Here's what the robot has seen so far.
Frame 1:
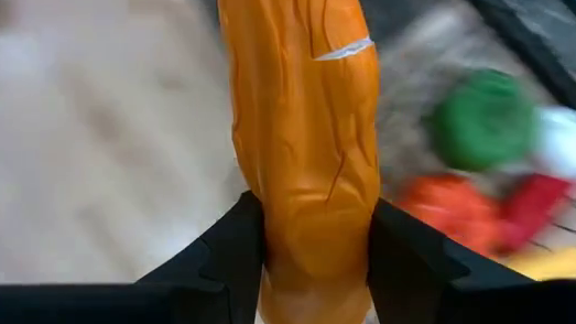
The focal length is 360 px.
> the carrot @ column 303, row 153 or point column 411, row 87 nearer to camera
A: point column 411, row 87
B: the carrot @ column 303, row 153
B
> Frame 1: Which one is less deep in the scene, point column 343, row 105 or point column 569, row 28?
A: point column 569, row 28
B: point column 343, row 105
B
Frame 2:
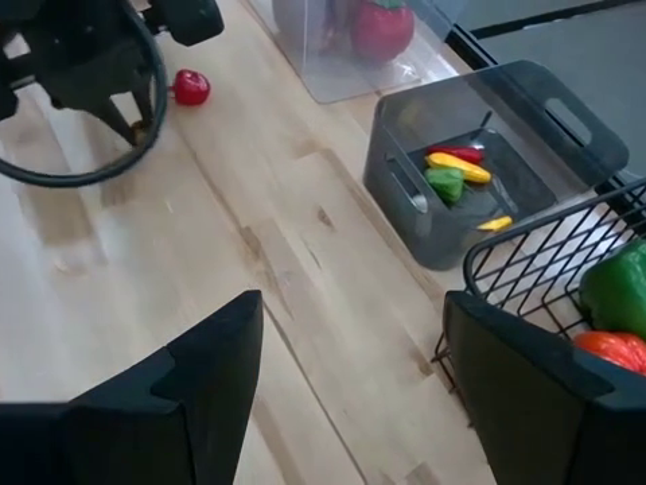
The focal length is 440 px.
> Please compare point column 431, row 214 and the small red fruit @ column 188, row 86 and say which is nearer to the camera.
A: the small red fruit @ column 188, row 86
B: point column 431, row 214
B
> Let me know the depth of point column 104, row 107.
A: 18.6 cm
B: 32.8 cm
B
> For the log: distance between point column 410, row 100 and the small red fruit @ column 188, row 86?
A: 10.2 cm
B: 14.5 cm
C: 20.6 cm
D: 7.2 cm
C
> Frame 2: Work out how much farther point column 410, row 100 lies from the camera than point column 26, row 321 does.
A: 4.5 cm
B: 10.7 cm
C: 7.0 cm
C
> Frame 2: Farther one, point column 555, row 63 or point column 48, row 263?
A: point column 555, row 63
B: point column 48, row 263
A
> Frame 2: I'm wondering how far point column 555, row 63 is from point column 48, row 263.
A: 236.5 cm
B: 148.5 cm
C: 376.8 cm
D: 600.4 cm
A
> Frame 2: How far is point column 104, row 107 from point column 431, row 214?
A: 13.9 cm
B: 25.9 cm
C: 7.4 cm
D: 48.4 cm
B
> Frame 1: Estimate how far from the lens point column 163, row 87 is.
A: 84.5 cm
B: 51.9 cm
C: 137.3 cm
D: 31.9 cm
D
